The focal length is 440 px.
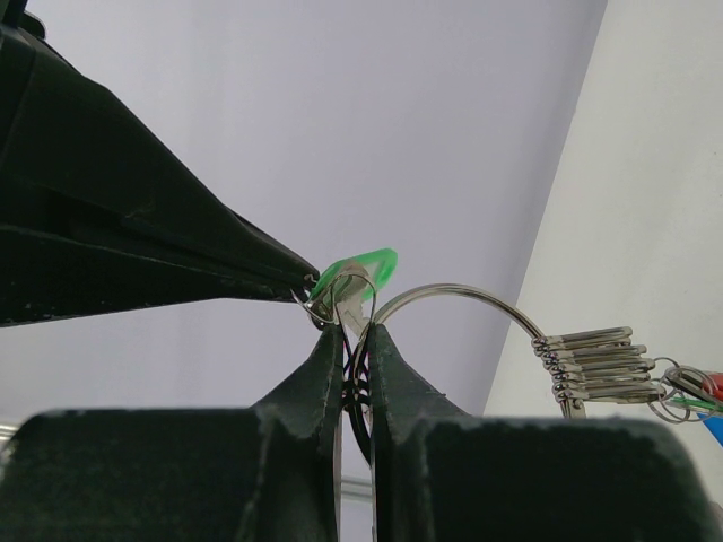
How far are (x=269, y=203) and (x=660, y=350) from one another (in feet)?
1.828

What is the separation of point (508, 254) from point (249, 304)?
1.465ft

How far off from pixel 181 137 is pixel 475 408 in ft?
2.254

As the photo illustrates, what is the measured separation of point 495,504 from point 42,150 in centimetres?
8.8

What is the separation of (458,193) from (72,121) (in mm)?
655

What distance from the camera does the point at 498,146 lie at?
26.19 inches

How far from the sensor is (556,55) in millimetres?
621

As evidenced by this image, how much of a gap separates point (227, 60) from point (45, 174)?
0.657m

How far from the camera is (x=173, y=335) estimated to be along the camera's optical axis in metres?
0.801

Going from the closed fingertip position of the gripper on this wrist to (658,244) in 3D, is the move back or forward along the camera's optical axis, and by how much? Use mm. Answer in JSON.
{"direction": "forward", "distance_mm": 245}

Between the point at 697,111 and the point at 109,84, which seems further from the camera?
the point at 109,84

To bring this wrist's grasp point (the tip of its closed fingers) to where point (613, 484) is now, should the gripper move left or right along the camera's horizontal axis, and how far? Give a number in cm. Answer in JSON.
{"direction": "right", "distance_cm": 1.8}

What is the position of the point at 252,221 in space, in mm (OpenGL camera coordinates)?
(-179, 88, -725)

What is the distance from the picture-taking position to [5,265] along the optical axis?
0.272ft

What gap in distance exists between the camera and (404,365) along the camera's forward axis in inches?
4.03

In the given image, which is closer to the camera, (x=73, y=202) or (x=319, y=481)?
(x=319, y=481)

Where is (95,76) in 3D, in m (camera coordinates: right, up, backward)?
(-0.407, 0.305, -0.669)

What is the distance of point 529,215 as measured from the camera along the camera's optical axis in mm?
695

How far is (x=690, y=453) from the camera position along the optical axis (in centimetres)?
32.1

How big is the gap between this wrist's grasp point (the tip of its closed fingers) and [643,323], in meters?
0.356

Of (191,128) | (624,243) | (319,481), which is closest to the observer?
(319,481)

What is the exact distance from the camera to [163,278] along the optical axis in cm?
10.3

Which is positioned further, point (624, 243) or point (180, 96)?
point (180, 96)

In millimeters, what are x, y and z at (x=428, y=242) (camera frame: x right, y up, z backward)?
(108, 54, -720)

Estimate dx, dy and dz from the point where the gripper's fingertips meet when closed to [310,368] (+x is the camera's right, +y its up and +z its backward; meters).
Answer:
(-0.012, -0.003, 0.050)

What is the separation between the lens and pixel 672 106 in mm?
407

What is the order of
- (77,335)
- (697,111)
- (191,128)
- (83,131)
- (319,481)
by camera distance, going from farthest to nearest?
(77,335) > (191,128) > (697,111) > (83,131) > (319,481)
